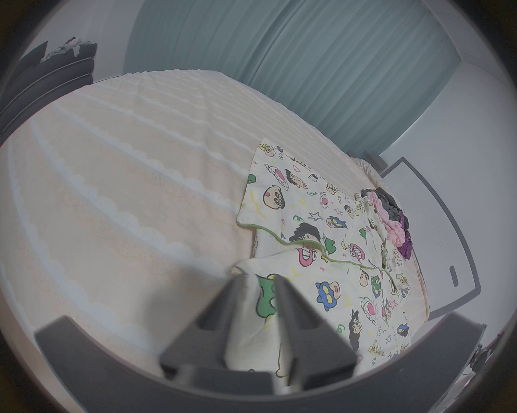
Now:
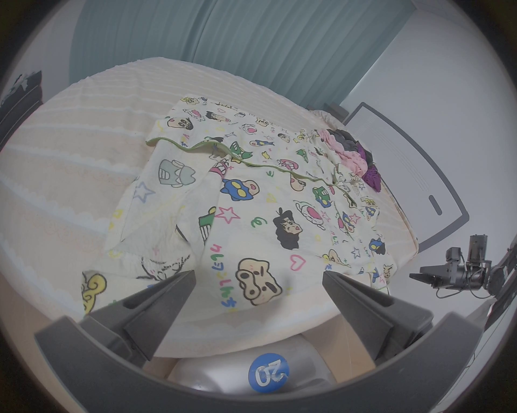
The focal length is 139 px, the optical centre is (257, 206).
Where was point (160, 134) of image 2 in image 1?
[258, 218]
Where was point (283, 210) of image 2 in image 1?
[354, 312]
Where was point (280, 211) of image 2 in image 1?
[352, 313]
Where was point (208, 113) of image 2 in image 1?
[287, 173]
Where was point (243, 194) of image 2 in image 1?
[330, 301]
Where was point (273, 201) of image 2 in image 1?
[348, 304]
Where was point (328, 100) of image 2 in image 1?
[369, 148]
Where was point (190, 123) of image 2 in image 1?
[282, 196]
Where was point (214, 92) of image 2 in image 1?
[282, 135]
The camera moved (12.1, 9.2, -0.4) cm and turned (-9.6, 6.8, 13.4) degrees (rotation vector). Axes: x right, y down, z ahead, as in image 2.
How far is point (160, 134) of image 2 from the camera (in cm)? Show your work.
Match in image 1: (258, 218)
Lens distortion: too large to triangulate
Depth by eye ≈ 16.1 cm
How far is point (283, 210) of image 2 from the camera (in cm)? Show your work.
Match in image 1: (354, 312)
Lens distortion: too large to triangulate
Depth by eye ≈ 20.1 cm
